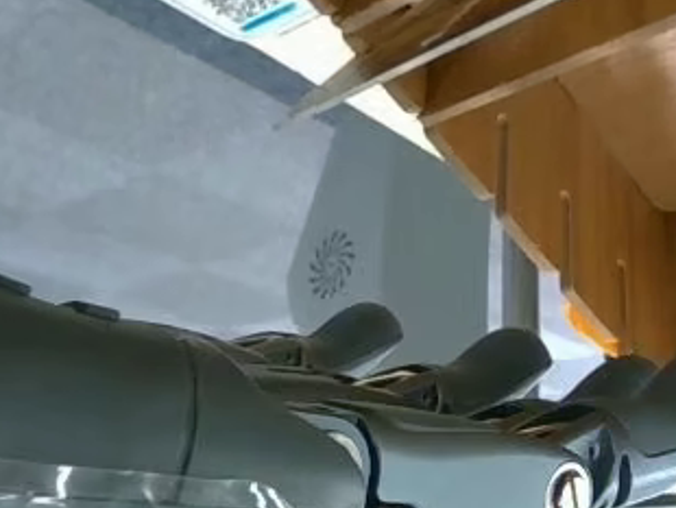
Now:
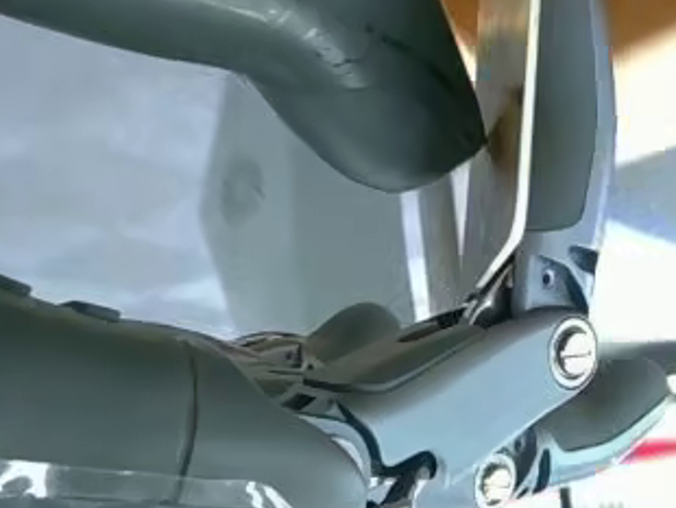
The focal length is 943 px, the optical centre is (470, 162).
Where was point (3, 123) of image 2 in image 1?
[107, 153]
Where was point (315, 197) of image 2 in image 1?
[404, 283]
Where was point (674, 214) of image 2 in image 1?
out of view
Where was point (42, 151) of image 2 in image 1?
[139, 183]
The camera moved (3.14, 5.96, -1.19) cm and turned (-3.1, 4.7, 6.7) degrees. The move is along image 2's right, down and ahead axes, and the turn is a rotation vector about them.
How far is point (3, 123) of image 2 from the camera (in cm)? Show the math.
In image 1: (107, 153)
Lens distortion: small
Without the rotation = (107, 153) rotated by (3.1, -4.7, -6.7) degrees = (13, 149)
Parallax in y = 149 - 123 = 26 px
Pixels from centre = 149 - 162 = -13 px
Depth = (focal length * move down - pixels from centre * move ahead) / parallax = (943 * 5.96 - (-13) * (-1.19)) / 26 = (5620.28 - 15.47) / 26 = 5604.81 / 26 = 215.6 cm
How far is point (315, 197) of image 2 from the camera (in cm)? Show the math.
In image 1: (404, 283)
Lens distortion: small
Without the rotation = (404, 283) rotated by (3.1, -4.7, -6.7) degrees = (338, 244)
Parallax in y = 244 - 197 = 47 px
Pixels from centre = 244 - 162 = 82 px
Depth = (focal length * move down - pixels from centre * move ahead) / parallax = (943 * 5.96 - 82 * (-1.19)) / 47 = (5620.28 - (-97.58)) / 47 = 5717.86 / 47 = 121.7 cm
